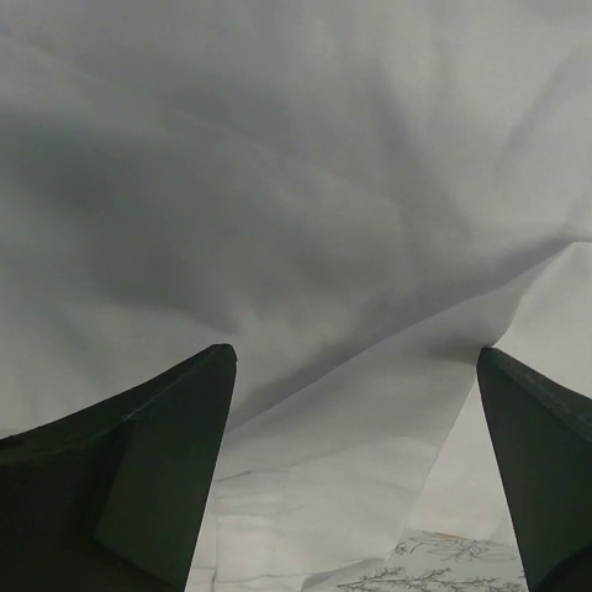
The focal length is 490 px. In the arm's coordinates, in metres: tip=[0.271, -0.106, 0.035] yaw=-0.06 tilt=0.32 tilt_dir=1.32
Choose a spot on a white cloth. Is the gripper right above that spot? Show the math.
White cloth: at (334, 188)
Spot straight below the gripper: (351, 320)
Error right in the image ≈ -0.005 m
Error up in the image ≈ 0.048 m
Image right, in the arm's axes = (cos(yaw), sin(yaw)) = (cos(-0.06), sin(-0.06)) = (0.998, -0.060)
Image up, in the arm's axes = (-sin(yaw), cos(yaw)) = (0.060, 0.998)
Move = error right × image right + error up × image up = -0.005 × (0.998, -0.060) + 0.048 × (0.060, 0.998) = (-0.002, 0.048) m
Goal = tip + move = (0.271, -0.106) + (-0.002, 0.048) = (0.269, -0.058) m
Length of the move = √((-0.002)² + 0.048²) = 0.048 m
Lined up (within 0.02 m)? 0.048 ≥ 0.02, so no
